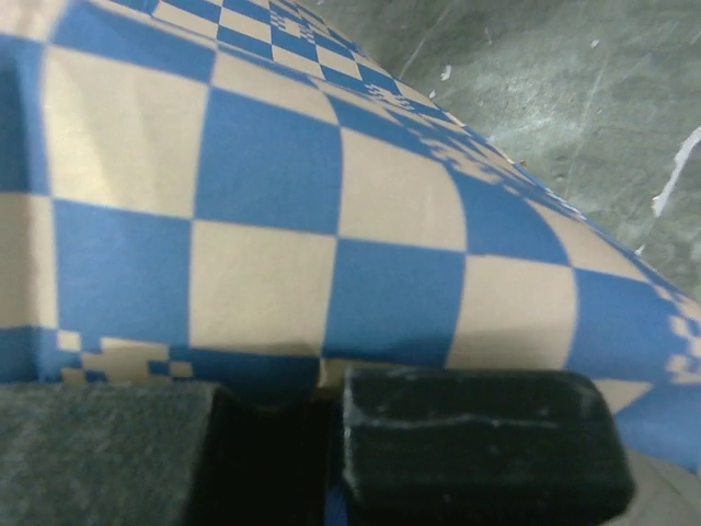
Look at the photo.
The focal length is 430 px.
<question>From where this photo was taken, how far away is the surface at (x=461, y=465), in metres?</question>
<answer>approximately 0.031 metres</answer>
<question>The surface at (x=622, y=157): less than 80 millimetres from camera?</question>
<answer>no</answer>
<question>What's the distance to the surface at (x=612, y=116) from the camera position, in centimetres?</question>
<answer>approximately 15.2 centimetres</answer>
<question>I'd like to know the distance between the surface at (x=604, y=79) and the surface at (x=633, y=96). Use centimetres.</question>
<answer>approximately 1.3 centimetres</answer>
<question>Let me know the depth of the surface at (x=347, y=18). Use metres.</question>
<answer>approximately 0.237 metres</answer>
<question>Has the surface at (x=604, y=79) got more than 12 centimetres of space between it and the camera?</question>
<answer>yes</answer>
